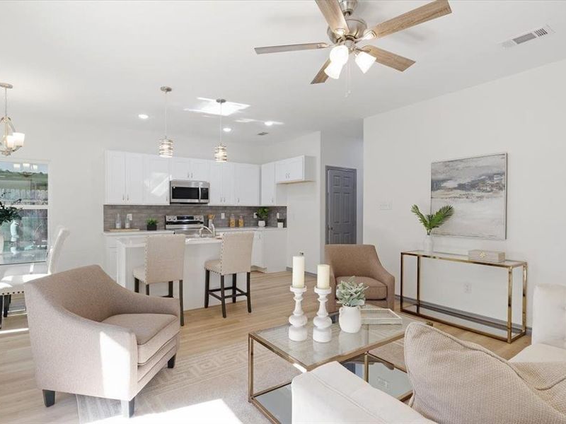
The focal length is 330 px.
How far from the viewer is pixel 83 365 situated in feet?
6.55

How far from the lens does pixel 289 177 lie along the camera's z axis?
648cm

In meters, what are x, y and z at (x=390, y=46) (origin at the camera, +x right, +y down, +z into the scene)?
(0.96, -1.49, 2.99)

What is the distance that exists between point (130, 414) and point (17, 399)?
2.98 ft

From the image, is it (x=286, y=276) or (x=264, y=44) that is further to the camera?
(x=286, y=276)

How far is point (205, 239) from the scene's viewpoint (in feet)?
13.9

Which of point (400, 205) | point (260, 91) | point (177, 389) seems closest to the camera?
point (177, 389)

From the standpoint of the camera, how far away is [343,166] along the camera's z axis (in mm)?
6594

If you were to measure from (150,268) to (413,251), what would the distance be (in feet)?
10.8

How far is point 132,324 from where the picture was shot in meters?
2.36

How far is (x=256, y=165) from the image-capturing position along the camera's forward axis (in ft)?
23.6

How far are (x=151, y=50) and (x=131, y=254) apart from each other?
230 centimetres

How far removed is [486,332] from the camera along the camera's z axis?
3.55 metres

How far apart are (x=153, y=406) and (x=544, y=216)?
156 inches

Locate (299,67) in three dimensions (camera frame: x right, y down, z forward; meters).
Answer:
(0.17, -1.48, 3.36)

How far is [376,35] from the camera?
2205 mm

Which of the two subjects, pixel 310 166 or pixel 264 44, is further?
pixel 310 166

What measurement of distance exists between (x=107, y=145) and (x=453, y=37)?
17.6ft

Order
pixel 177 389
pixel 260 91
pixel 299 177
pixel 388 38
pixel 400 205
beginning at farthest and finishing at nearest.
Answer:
1. pixel 299 177
2. pixel 400 205
3. pixel 260 91
4. pixel 388 38
5. pixel 177 389

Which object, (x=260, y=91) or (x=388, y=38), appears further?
(x=260, y=91)

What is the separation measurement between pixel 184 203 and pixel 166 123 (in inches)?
59.8

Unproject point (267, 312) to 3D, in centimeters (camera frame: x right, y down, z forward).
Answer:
(-21, 128, 418)

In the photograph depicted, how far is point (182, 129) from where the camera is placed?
5.97m
